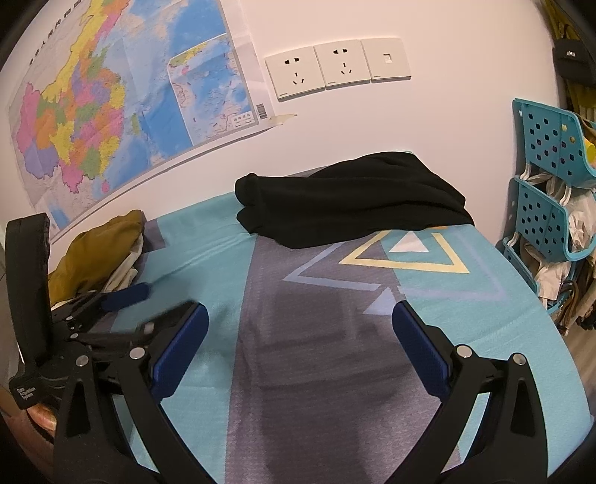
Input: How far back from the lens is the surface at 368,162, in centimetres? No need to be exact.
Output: approximately 33 centimetres
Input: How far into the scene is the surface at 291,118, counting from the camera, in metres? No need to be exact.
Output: approximately 0.31 metres
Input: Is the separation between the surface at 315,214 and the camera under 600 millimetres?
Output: yes
